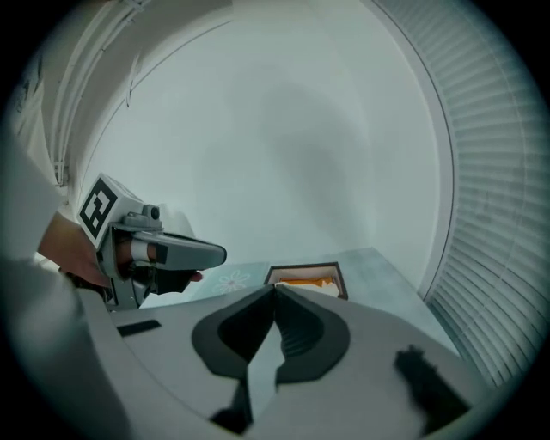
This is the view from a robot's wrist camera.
**Question:** I need to know: is point <297, 231> over 800 mm from the camera?
**Answer:** No

**Question:** From where this photo was taken, how far away is the box at <307, 274>? A rough figure will do. Don't guess: give 'not visible' if it isn't shown.
**Answer:** 352 mm

**Question:** Give me the range from the camera to point <332, 132>. A rough figure will do.
**Answer:** 418 mm

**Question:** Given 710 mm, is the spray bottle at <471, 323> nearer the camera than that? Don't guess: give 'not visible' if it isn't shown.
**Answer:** not visible

